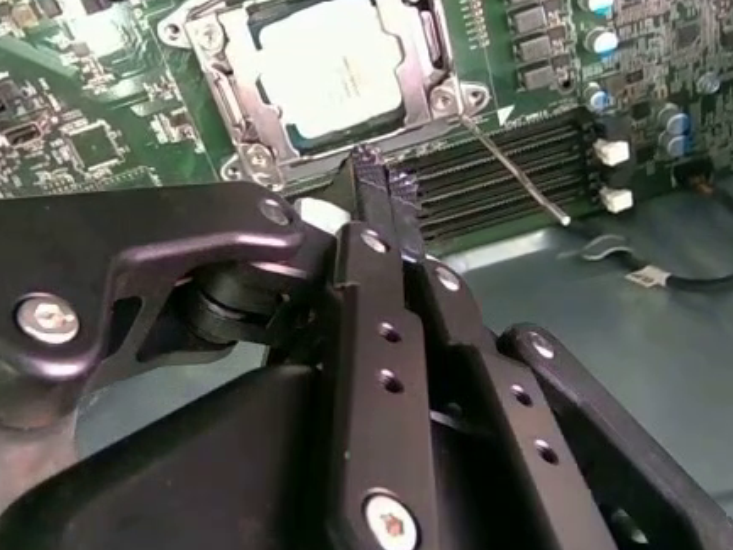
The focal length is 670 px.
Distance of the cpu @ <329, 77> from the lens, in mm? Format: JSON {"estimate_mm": 226}
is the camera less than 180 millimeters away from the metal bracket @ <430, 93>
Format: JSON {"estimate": false}
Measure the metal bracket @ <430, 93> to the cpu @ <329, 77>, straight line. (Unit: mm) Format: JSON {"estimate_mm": 37}
